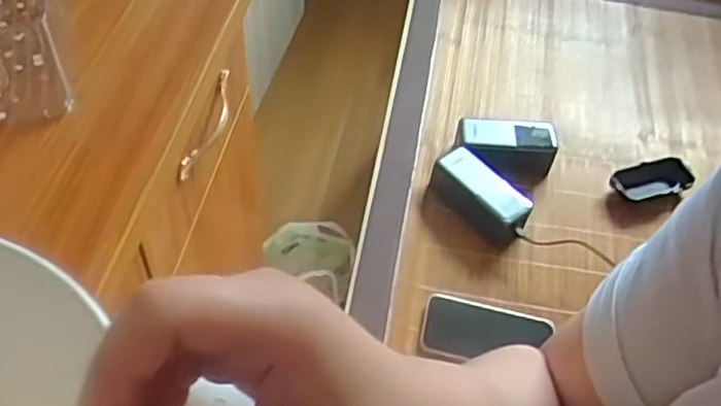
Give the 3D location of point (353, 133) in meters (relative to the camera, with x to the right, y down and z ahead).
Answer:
(-0.019, -0.197, 1.943)

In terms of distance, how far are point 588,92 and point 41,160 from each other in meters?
0.843

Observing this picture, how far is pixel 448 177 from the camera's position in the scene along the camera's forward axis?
34.02 inches

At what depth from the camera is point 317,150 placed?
1934mm

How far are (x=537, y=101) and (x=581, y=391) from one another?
737mm

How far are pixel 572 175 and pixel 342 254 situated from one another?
39.1 cm

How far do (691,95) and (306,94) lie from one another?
1.033 meters

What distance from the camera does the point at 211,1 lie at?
661 mm

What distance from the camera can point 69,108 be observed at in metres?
0.467

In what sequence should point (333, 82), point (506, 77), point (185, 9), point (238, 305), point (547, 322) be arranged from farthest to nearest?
point (333, 82)
point (506, 77)
point (547, 322)
point (185, 9)
point (238, 305)

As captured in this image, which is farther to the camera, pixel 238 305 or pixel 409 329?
pixel 409 329

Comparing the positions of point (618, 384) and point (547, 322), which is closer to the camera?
point (618, 384)

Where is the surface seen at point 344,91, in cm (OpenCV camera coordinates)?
(-4.4, -30.5, 186.6)

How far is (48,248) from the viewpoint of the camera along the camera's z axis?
45.9cm

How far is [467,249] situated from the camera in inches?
33.18

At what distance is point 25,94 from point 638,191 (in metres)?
0.722

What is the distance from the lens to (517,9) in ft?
3.642

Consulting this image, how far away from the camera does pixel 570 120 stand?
1.060 metres

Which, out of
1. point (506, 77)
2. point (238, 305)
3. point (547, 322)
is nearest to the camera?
point (238, 305)

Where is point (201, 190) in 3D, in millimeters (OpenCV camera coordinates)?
(-147, -12, 632)

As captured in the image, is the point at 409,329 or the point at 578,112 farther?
the point at 578,112

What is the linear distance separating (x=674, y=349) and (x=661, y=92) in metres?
0.859

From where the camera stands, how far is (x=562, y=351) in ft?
1.286
